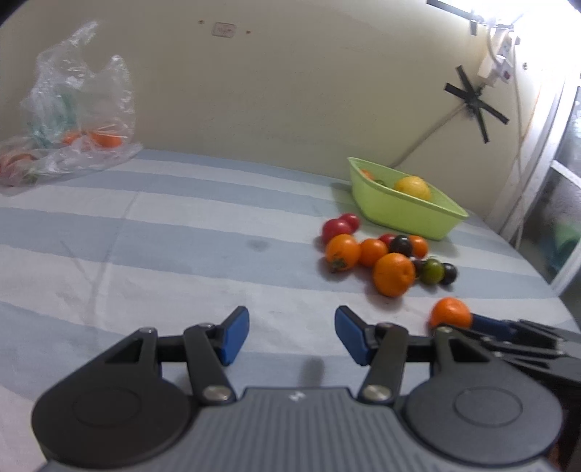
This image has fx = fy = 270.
In this image, the spot at pixel (161,204) is behind the spot at pixel (146,369) by roughly 20.1 cm.
In this image, the spot at pixel (477,188) is behind the spot at pixel (317,120) by roughly 15.5 cm.
In this image, the spot at pixel (444,160) is behind the spot at pixel (210,100) by roughly 14.6 cm.
